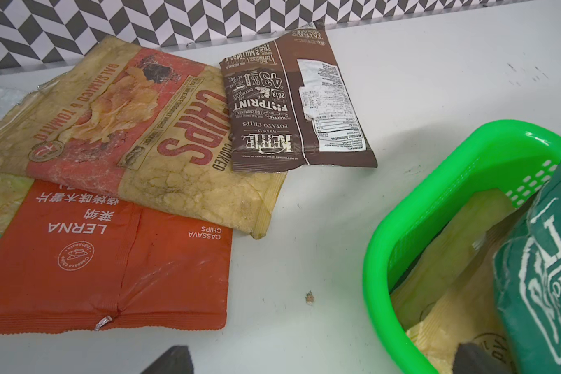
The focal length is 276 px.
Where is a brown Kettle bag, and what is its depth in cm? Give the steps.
Pixel: (297, 109)
Endpoints: (227, 108), (349, 97)
Size in the image = sqrt((349 - 227)**2 + (108 - 97)**2) = 122 px
Actual size ~ 15.3 cm
Depth = focal length * actual size / size in the image = 276 * 15.3 / 122 = 34.6 cm
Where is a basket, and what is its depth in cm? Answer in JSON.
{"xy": [403, 220], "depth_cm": 21.5}
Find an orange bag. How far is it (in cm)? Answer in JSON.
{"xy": [96, 272], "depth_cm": 23.1}
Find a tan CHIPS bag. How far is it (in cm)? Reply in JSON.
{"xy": [130, 135], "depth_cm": 28.2}
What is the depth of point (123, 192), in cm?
25.4
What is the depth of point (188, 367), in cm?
9.1
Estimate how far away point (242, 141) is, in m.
0.289
